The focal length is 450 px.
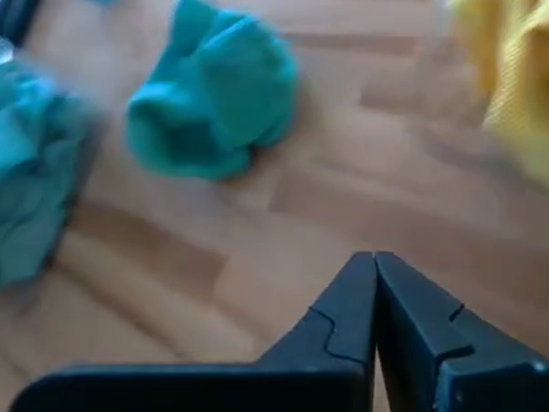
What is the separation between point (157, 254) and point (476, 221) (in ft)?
0.869

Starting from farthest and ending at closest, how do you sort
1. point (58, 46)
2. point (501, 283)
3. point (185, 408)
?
point (58, 46) → point (501, 283) → point (185, 408)

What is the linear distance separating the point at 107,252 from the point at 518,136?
0.370 m

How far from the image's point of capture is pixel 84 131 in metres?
0.477

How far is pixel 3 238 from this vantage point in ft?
1.408

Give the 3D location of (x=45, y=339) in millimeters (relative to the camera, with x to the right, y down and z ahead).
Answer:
(-214, 127, 456)

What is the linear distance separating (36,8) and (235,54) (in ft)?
1.539

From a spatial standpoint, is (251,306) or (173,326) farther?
(173,326)

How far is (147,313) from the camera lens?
1.277ft

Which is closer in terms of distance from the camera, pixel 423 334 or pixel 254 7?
pixel 423 334

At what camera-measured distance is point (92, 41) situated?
53.2 centimetres

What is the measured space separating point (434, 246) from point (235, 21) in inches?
8.00

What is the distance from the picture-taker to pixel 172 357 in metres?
0.364

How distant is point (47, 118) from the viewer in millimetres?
433

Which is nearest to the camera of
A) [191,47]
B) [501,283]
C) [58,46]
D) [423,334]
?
[423,334]

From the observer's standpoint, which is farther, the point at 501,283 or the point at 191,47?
the point at 191,47

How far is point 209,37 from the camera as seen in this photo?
314 mm

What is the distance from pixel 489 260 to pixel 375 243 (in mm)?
72

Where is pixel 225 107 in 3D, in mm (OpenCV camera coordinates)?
(-33, -69, 317)

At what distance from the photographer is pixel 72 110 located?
46.2cm

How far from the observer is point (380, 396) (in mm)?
265

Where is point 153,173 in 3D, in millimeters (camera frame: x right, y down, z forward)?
(-109, -30, 425)

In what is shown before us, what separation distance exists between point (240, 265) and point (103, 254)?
0.161 metres
